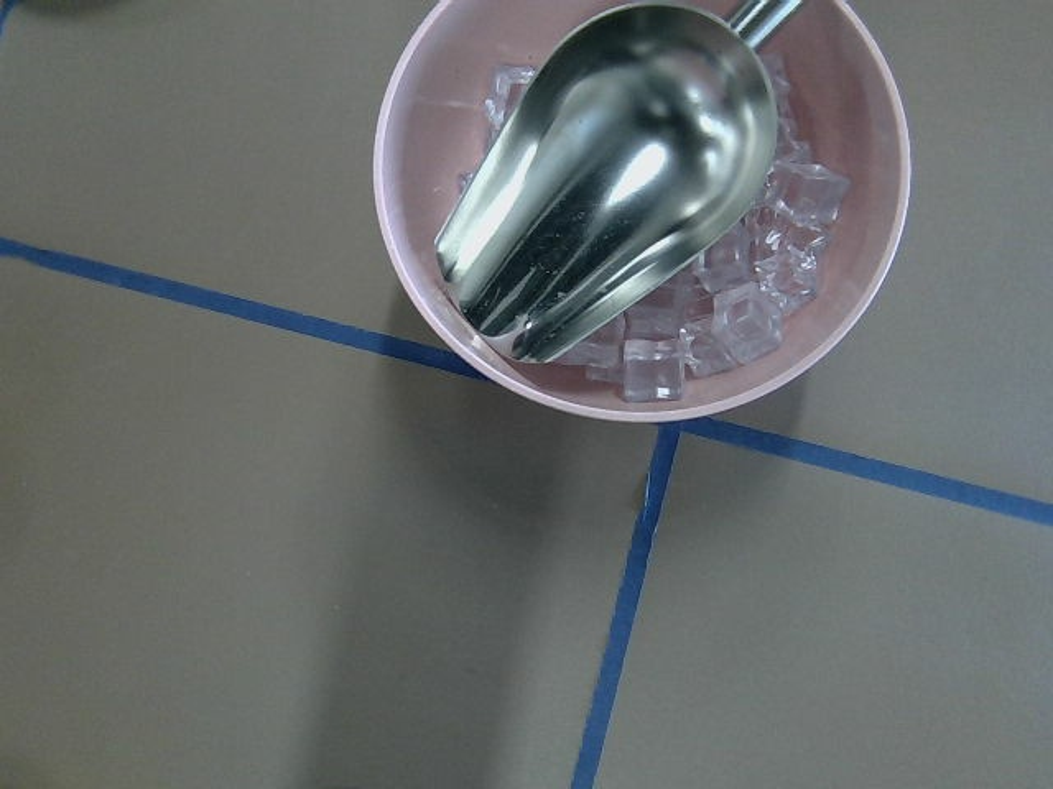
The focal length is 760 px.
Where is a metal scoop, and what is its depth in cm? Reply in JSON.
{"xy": [634, 152], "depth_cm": 29.9}
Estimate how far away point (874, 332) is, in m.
0.367
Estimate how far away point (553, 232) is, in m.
0.308
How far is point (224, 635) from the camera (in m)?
0.364
